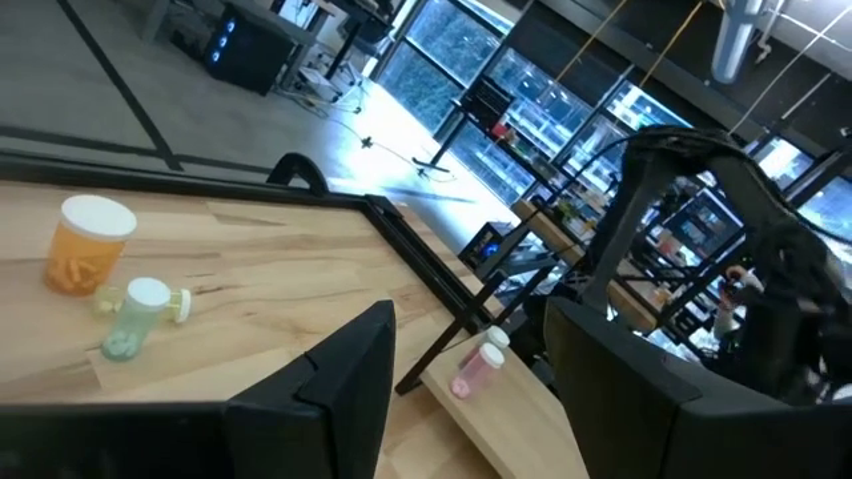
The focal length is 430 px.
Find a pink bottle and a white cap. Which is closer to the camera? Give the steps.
Pink bottle: pixel (486, 361), depth ≈ 42.7 cm
White cap: pixel (99, 218), depth ≈ 30.7 cm
Comparison: 30.7 < 42.7
Closer: white cap
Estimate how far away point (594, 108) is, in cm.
390.1
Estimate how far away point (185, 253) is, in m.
0.428
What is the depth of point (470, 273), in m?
0.851
